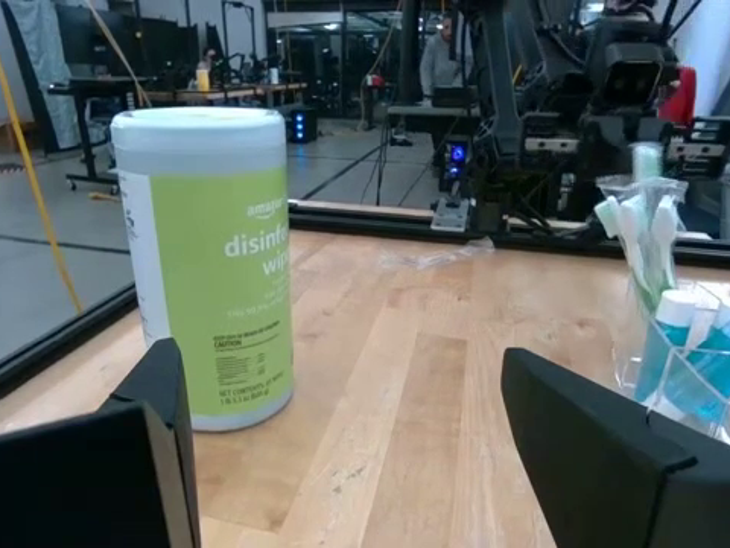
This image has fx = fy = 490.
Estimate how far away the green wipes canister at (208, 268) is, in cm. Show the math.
Actual span ~ 10.1 cm
Endpoints: (134, 272), (287, 265)
Span in pixels = sqrt((287 - 134)**2 + (272 - 265)**2) = 153 px
Depth = focal length * actual span / span in pixels = 490 * 10.1 / 153 = 32.3 cm
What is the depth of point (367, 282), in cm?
62.7
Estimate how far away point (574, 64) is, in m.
0.58
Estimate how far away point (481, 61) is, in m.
0.69
